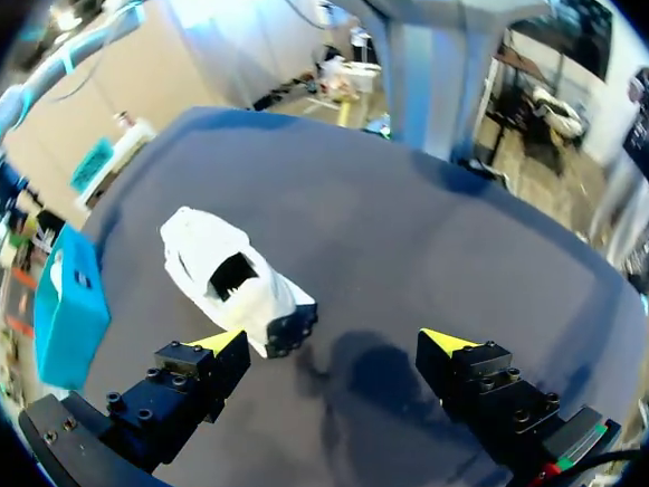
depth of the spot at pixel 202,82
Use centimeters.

~154.8cm

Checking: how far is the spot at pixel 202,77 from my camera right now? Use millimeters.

~1518mm

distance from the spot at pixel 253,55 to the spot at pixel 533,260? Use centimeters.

~259.9cm

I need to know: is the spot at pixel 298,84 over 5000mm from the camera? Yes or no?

no

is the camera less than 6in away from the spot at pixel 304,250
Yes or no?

no

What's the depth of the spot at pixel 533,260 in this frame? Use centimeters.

~24.2cm

